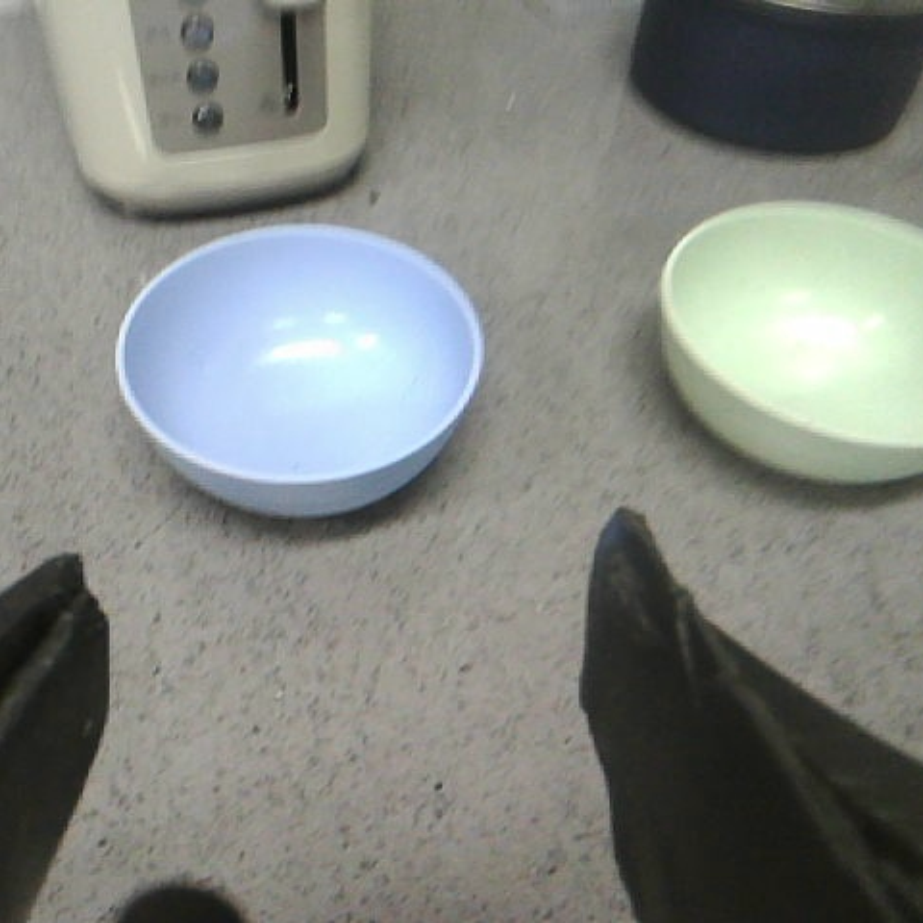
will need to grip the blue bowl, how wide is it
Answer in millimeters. 127
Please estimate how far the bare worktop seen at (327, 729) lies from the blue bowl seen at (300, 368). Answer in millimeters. 151
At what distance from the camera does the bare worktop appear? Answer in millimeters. 303
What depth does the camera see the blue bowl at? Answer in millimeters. 392
